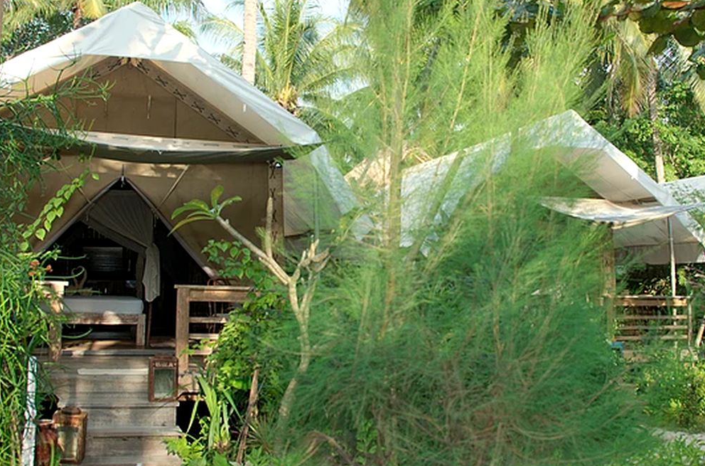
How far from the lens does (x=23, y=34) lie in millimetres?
21687

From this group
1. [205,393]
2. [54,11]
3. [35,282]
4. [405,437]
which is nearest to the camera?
[405,437]

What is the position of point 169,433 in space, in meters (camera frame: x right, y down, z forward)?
(-1.16, 1.27, 5.85)

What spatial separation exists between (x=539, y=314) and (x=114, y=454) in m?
4.35

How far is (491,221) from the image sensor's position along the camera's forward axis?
2084mm

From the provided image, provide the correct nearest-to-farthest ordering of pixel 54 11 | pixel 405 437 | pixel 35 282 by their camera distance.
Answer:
pixel 405 437 < pixel 35 282 < pixel 54 11

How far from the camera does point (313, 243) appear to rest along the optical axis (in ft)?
8.79

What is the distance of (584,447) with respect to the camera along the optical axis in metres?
2.06

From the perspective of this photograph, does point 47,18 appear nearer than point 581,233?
No

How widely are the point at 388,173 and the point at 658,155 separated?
17.8m

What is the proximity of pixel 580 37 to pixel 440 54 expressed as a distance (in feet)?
1.31

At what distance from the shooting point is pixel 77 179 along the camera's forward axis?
4440 millimetres

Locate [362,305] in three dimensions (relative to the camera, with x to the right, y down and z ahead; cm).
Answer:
(2, 16, 204)

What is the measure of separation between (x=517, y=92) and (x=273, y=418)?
42.3 inches

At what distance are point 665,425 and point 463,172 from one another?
98 cm

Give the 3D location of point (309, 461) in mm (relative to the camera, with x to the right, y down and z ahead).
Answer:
(-98, 520, 2109)

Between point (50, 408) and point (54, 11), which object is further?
point (54, 11)

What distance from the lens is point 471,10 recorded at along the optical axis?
2381 millimetres

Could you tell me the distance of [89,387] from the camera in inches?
243

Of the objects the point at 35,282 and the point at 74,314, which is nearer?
the point at 35,282

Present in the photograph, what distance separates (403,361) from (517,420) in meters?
0.29

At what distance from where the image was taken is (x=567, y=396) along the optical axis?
2042 millimetres

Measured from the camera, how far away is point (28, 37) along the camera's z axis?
21.8 metres
